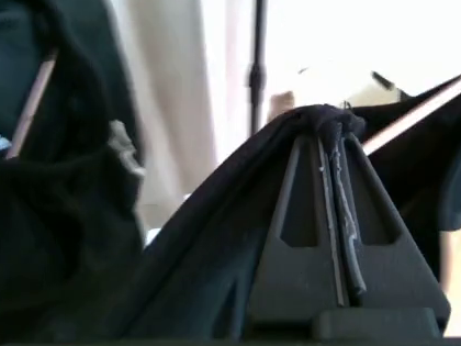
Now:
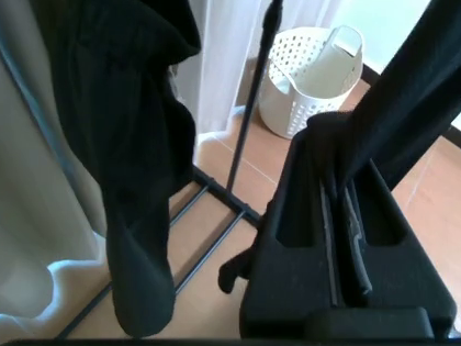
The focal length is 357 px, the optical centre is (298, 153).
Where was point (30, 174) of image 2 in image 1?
hidden
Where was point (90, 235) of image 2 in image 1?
hidden
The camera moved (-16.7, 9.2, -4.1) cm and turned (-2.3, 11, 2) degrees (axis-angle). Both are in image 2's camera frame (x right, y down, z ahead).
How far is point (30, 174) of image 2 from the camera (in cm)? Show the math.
Match in image 1: hidden, so can't triangulate
Depth by eye ≈ 68.2 cm
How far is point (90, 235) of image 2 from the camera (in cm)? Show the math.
Match in image 1: hidden, so can't triangulate
Depth by eye ≈ 104.3 cm
